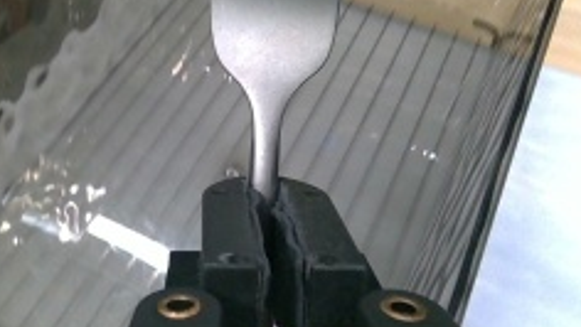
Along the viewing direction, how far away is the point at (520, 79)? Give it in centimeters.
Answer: 15.4 centimeters.
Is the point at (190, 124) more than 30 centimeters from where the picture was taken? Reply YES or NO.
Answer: NO.
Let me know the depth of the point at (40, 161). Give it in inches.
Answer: 8.0 inches.
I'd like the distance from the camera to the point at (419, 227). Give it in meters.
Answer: 0.208 meters.
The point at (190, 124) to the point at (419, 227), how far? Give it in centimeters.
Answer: 9.8 centimeters.
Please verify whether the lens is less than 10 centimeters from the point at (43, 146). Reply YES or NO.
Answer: NO.
